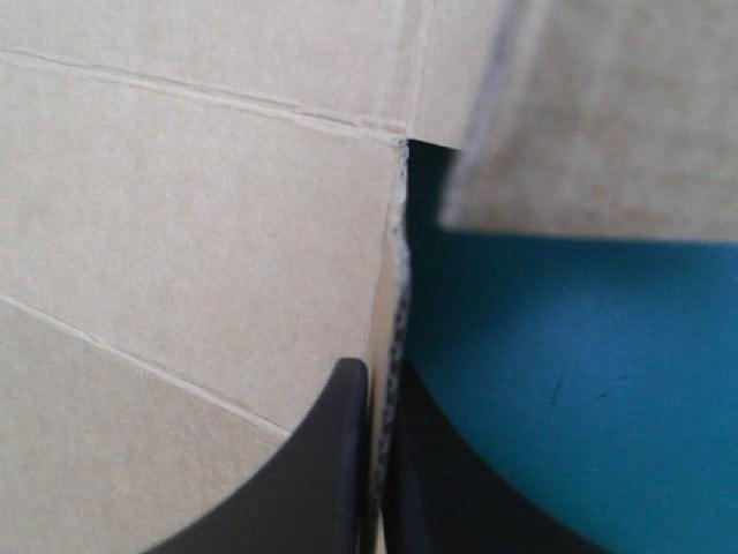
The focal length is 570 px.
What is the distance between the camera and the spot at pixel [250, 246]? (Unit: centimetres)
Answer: Approx. 21.1 centimetres.
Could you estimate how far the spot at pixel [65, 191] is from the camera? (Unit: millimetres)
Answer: Approx. 243 millimetres.
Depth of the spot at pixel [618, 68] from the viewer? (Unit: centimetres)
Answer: Approx. 15.0 centimetres.
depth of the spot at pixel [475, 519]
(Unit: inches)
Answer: Approx. 2.6 inches.
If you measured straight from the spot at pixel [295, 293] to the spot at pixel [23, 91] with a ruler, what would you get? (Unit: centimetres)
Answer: Approx. 14.6 centimetres.
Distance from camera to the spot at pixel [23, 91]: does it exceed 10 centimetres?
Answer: Yes.
